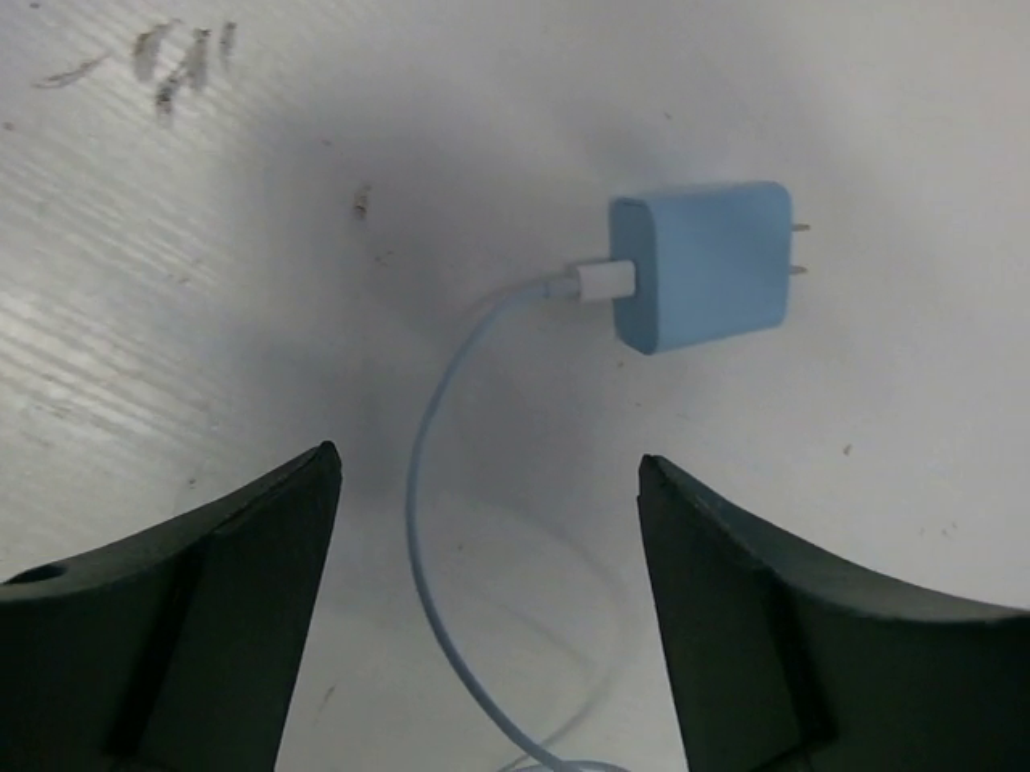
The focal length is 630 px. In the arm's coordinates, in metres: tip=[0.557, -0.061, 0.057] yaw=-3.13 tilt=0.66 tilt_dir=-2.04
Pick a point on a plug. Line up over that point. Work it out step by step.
Plug: pixel (705, 248)
Spot straight below the gripper: (448, 413)
Offset right in the picture ≈ 0.063 m
Offset up in the picture ≈ 0.048 m
Picture right, in the arm's axes = (cos(yaw), sin(yaw)) = (cos(-3.13), sin(-3.13)) = (-1.000, -0.012)
Picture up, in the arm's axes = (-sin(yaw), cos(yaw)) = (0.012, -1.000)
Move = offset right · picture right + offset up · picture up = 0.063 · (-1.000, -0.012) + 0.048 · (0.012, -1.000) = (-0.062, -0.049) m
New position = tip + move = (0.557, -0.061) + (-0.062, -0.049) = (0.495, -0.110) m
Distance to move = √((-0.062)² + (-0.049)²) = 0.079 m
Lined up before the move (within 0.02 m)? 0.079 ≥ 0.02, so no
